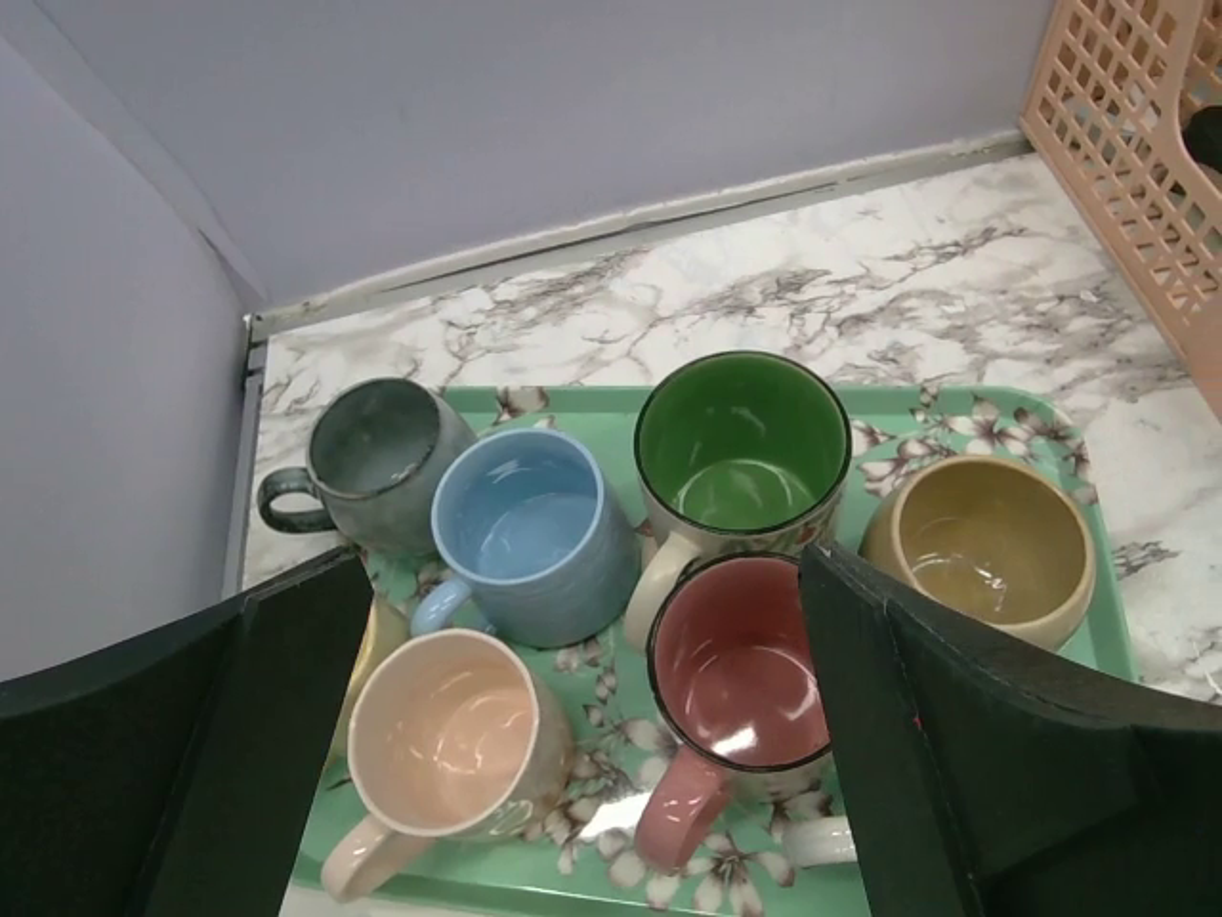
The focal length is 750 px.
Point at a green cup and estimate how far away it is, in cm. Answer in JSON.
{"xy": [739, 444], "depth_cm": 43.3}
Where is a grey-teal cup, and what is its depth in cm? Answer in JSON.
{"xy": [388, 438], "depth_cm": 44.2}
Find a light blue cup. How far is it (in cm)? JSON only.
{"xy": [537, 543], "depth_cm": 45.2}
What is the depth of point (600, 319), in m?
0.553
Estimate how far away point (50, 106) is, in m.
0.447
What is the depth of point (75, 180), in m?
0.452
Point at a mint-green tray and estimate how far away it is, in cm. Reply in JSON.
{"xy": [575, 868], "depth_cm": 37.0}
